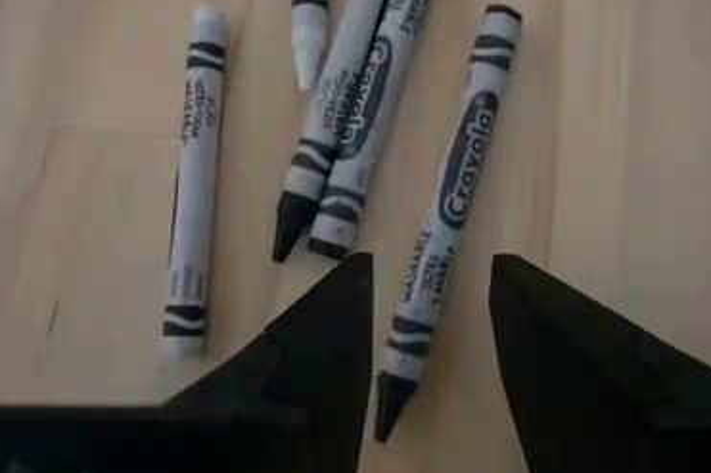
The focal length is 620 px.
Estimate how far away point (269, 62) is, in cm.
14.6
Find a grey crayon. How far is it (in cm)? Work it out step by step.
Location: (445, 217)
Opposite edges: (380, 441), (506, 7)
Span in pixels = √((506 − 380)² + (441 − 7)²) = 452 px
Actual span ≈ 9.1 cm
Depth = focal length × actual span / span in pixels = 620 × 9.1 / 452 = 12.5 cm
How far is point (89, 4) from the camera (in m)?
0.16
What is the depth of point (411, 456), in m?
0.12
